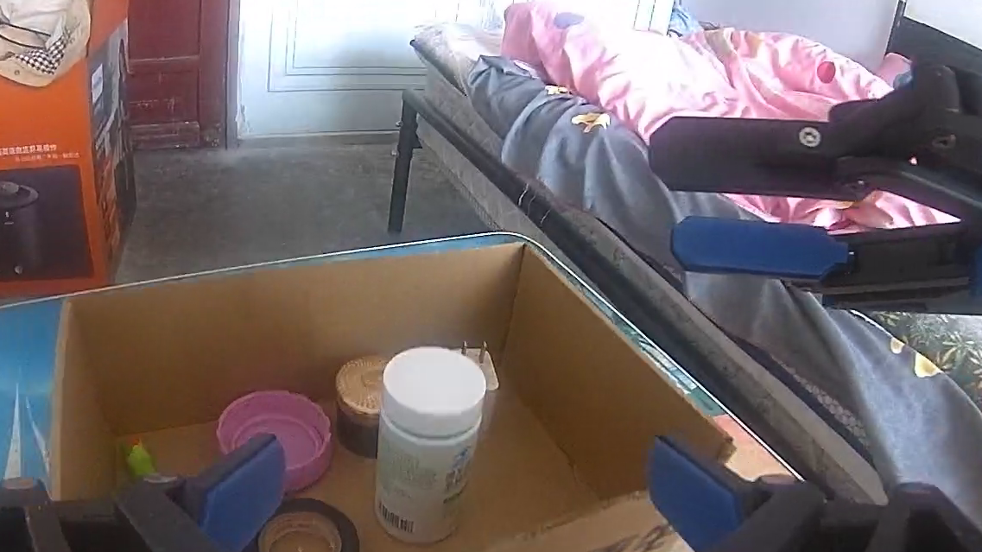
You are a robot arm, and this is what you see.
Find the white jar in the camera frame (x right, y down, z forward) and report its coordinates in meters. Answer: (-0.016, 0.047, 0.316)
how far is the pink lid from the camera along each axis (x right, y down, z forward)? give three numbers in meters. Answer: (-0.124, 0.080, 0.414)
